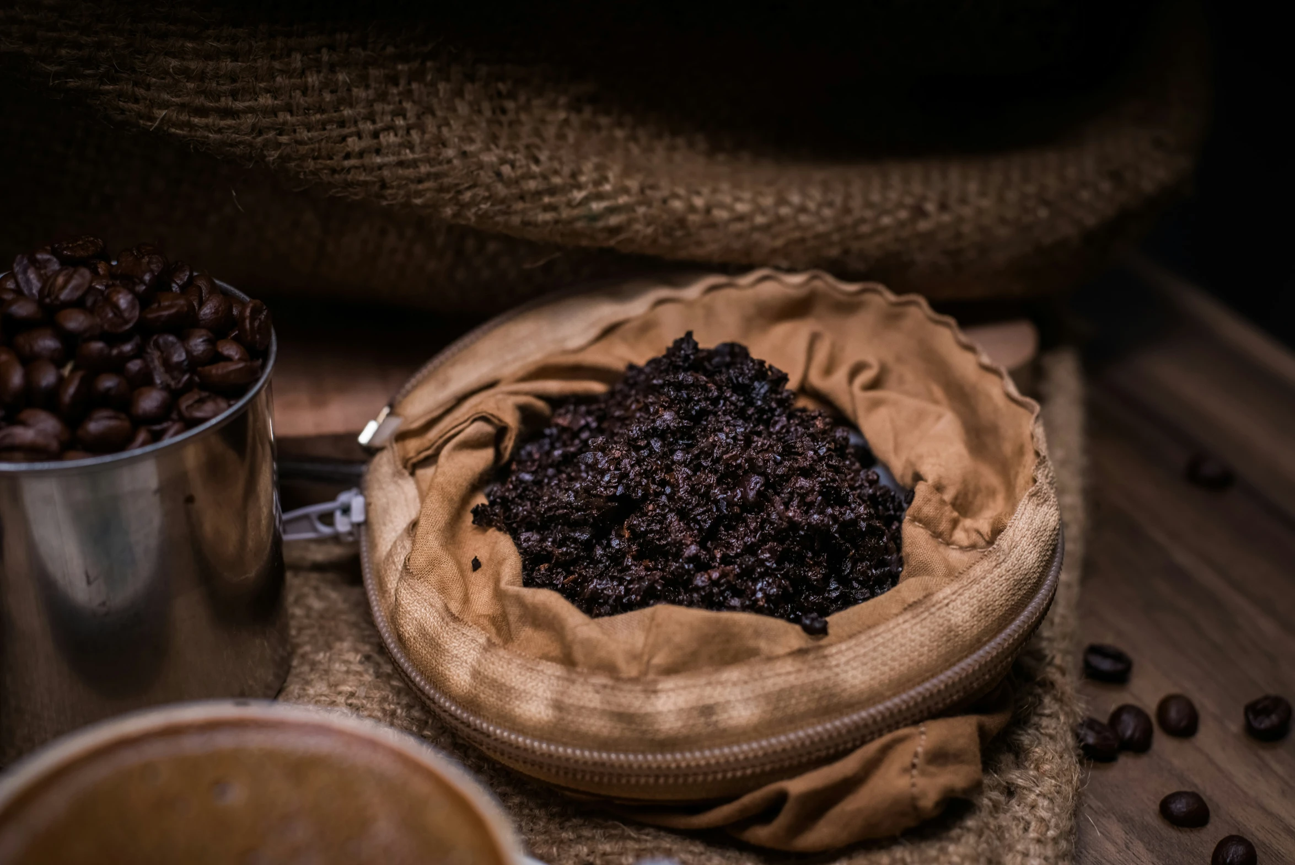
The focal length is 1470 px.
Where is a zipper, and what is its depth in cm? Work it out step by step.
Location: (694, 762)
Edge pixels: (368, 596), (984, 689)
Size in the image = √((984 - 368)² + (689 - 596)²) = 623 px
Actual size ≈ 13.0 cm
Distance = focal length · actual size / size in the image = 1470 · 13.0 / 623 = 30.7 cm
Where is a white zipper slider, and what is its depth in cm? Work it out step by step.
Location: (321, 528)
Edge pixels: (284, 531), (364, 508)
Size in the image = √((364 - 284)² + (531 - 508)²) = 83 px
Actual size ≈ 2.2 cm
Distance = focal length · actual size / size in the image = 1470 · 2.2 / 83 = 39.0 cm
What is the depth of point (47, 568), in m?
0.30
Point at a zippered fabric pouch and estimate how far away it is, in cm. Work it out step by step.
Location: (726, 669)
Edge pixels: (364, 556), (1053, 587)
Size in the image = √((1053 - 364)² + (587 - 556)²) = 690 px
Actual size ≈ 15.1 cm
Distance = focal length · actual size / size in the image = 1470 · 15.1 / 690 = 32.2 cm
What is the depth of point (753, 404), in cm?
36.6
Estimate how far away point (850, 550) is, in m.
0.34
